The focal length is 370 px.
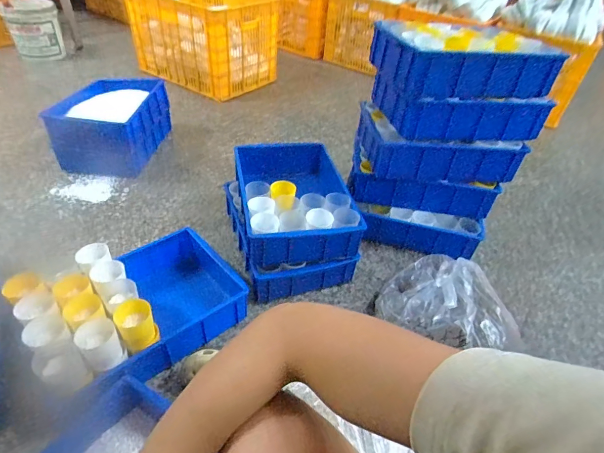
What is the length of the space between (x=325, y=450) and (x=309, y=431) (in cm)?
2.1

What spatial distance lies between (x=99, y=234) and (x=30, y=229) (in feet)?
0.635

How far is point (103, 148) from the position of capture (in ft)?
4.058

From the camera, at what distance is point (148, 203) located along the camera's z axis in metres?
1.169

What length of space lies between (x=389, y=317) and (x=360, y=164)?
44.5cm

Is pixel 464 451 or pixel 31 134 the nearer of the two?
pixel 464 451

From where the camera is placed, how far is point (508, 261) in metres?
1.077

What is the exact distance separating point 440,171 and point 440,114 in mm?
157

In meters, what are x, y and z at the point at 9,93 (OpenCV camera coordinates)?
(-1.352, -0.617, 1.706)

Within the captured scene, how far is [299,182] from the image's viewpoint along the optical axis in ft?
3.244

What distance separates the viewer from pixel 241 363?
0.989 ft

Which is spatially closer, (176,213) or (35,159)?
(176,213)

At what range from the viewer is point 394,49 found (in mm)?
940

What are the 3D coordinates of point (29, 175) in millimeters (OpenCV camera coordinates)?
(-917, -171, 1241)

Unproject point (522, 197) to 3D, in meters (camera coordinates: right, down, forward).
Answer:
(0.821, -0.108, 1.374)

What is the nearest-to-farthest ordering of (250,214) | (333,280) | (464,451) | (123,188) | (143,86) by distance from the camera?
(464,451)
(250,214)
(333,280)
(123,188)
(143,86)

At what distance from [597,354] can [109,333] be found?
108.1 cm

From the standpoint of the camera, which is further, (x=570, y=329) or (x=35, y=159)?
(x=35, y=159)

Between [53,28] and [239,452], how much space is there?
2593mm

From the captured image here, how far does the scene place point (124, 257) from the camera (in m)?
0.917

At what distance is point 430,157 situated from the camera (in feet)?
3.155

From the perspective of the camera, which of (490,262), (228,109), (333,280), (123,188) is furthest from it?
(228,109)

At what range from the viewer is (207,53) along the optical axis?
5.905ft
